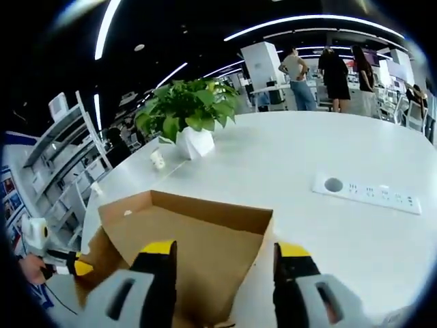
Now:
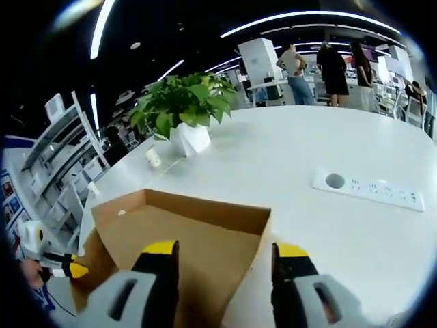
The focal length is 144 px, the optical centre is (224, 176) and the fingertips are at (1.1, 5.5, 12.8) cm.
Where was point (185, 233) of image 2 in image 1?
[190, 233]
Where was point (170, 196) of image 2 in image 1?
[175, 197]
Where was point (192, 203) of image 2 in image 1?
[196, 205]
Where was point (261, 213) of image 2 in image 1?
[263, 214]
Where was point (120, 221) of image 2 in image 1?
[126, 221]
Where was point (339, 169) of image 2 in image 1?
[338, 174]
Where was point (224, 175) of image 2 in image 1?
[229, 178]
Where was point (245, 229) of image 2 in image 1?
[249, 229]
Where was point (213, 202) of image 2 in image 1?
[217, 203]
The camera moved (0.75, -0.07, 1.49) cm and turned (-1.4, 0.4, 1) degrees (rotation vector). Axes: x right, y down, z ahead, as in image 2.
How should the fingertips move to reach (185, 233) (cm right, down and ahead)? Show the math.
Match in image 1: (190, 233)
Lens distortion: small
Without the rotation = (190, 233) rotated by (1.4, -0.4, -1) degrees = (190, 230)
Parallax in x = 190 - 185 = 5 px, too small to triangulate
Depth by eye ≈ 20.9 cm
Right of the camera ≈ -6.2 cm
Down from the camera ≈ 9.0 cm
From the fingertips = (right, down, depth) - fingertips = (-6.2, 9.0, 20.9) - (1.1, 5.5, 12.8) = (-7.3, 3.5, 8.1) cm
If I closed now, would that point be between the fingertips? no
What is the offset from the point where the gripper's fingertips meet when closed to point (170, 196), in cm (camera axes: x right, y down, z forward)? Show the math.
Match in image 1: (175, 197)
Lens distortion: small
Without the rotation = (175, 197) rotated by (1.4, -0.4, -1) degrees = (174, 194)
Parallax in x = 174 - 170 = 4 px, too small to triangulate
Depth by eye ≈ 26.3 cm
Right of the camera ≈ -10.5 cm
Down from the camera ≈ 3.9 cm
From the fingertips = (right, down, depth) - fingertips = (-10.5, 3.9, 26.3) - (1.1, 5.5, 12.8) = (-11.6, -1.6, 13.5) cm
If I closed now, would that point be between the fingertips? no
